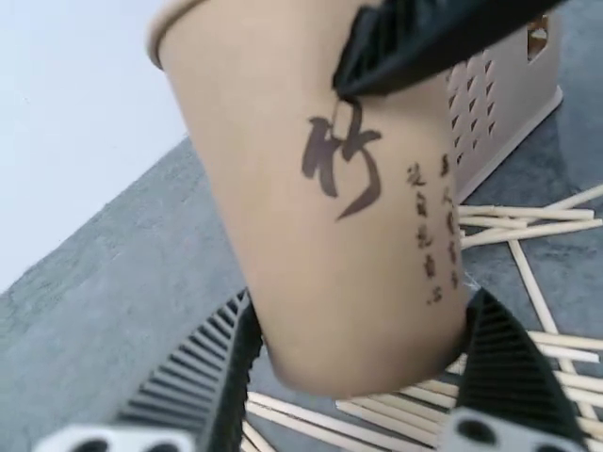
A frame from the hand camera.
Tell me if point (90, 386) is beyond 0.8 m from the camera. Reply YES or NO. NO.
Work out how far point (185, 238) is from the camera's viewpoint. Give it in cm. Point (185, 238) sits about 40.0 cm away.
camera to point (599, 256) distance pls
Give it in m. Point (599, 256) sits about 0.243 m away.
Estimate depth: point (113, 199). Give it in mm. It's about 495 mm away.
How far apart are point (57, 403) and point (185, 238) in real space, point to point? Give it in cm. About 16.6 cm apart.
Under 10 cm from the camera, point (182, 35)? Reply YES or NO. YES.
